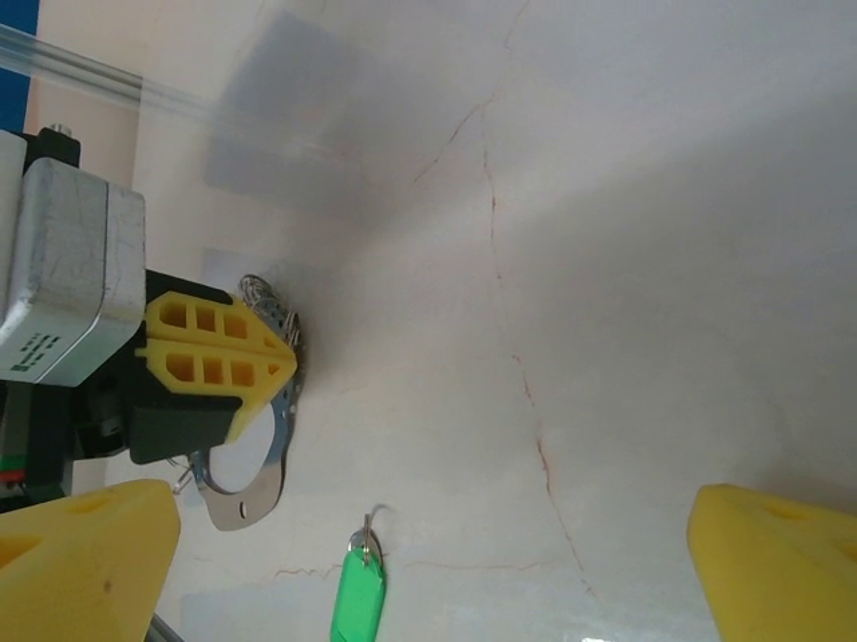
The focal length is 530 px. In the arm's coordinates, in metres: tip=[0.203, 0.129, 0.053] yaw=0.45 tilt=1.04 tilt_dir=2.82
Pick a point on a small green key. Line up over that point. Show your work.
Small green key: at (358, 607)
Spot straight below the gripper: (588, 487)
Error right in the image ≈ -0.095 m
Error up in the image ≈ -0.051 m
Image right, in the arm's axes = (cos(yaw), sin(yaw)) = (cos(0.45), sin(0.45)) = (0.900, 0.435)
Image up, in the arm's axes = (-sin(yaw), cos(yaw)) = (-0.435, 0.900)
Move = error right * image right + error up * image up = -0.095 * (0.900, 0.435) + (-0.051) * (-0.435, 0.900) = (-0.063, -0.087) m
New position = tip + move = (0.203, 0.129) + (-0.063, -0.087) = (0.140, 0.042) m
Distance to move = sqrt((-0.063)^2 + (-0.087)^2) = 0.107 m
Lined up already (within 0.02 m)? 0.107 >= 0.02, so no
